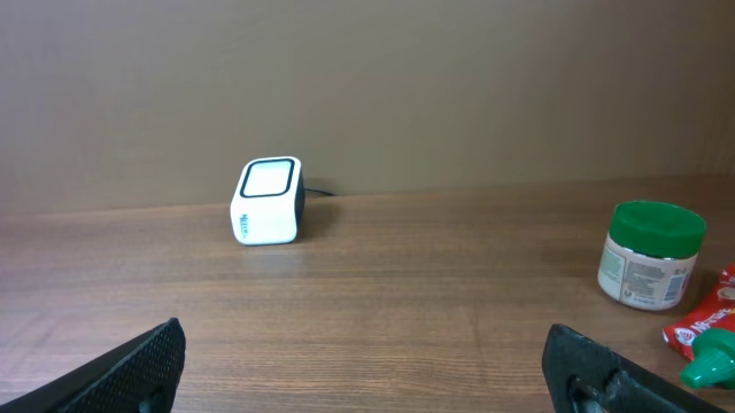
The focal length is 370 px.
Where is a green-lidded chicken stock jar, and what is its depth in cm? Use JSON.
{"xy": [657, 230], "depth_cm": 31.9}
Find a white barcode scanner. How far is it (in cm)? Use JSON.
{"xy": [267, 207], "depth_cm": 49.9}
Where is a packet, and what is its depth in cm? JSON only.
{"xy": [713, 314], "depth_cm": 31.0}
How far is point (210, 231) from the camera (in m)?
0.57
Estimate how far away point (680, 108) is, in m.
0.55
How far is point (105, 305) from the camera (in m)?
0.43
